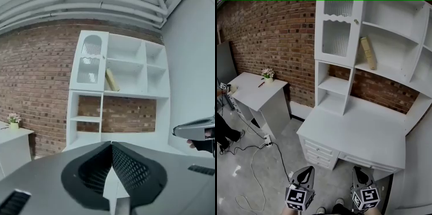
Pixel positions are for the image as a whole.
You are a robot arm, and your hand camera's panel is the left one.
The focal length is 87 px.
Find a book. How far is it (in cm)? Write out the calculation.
Location: (110, 80)
Opposite edges: (106, 69), (116, 91)
Apparent span = sqrt((116 - 106)**2 + (91 - 69)**2) = 24 px
True span ~ 22.3 cm
Depth = focal length * true span / apparent span = 87 * 22.3 / 24 = 80.8 cm
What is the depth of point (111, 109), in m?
1.068
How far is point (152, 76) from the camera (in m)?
1.094
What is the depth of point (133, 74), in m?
1.071
